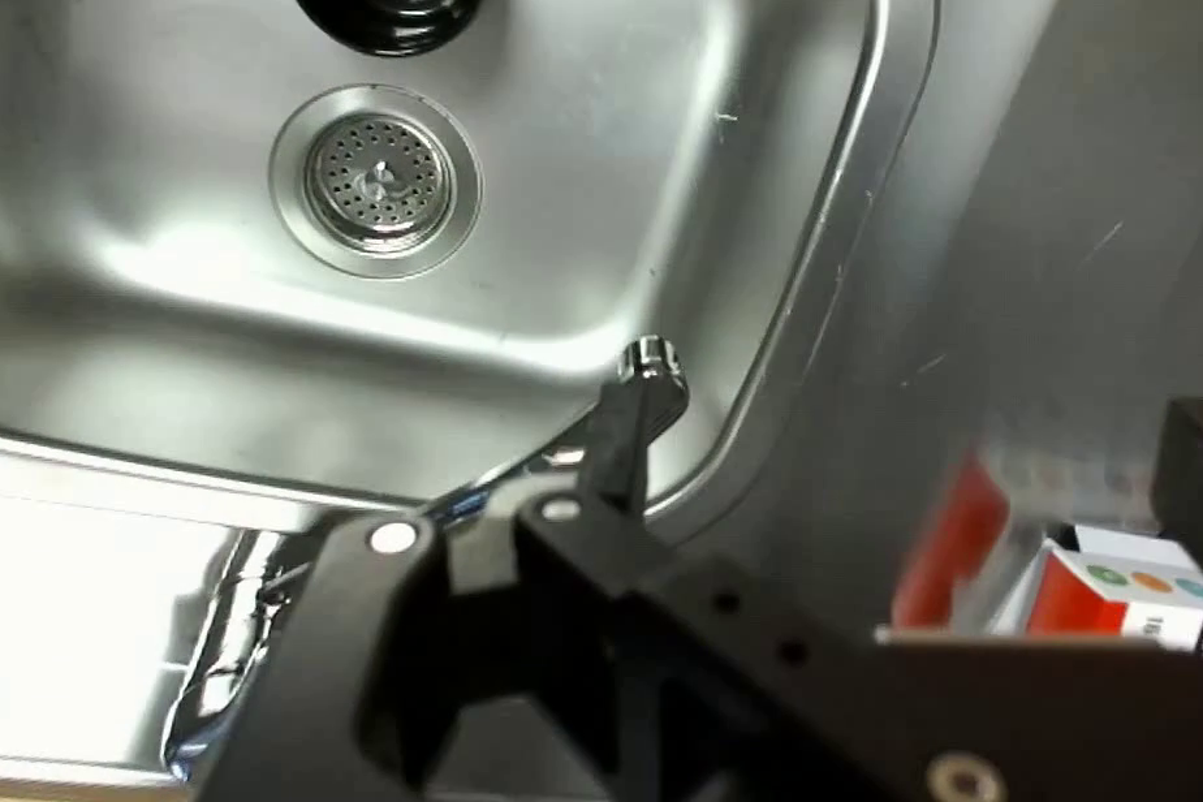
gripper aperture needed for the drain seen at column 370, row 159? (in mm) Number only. 117
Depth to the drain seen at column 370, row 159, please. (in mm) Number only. 564
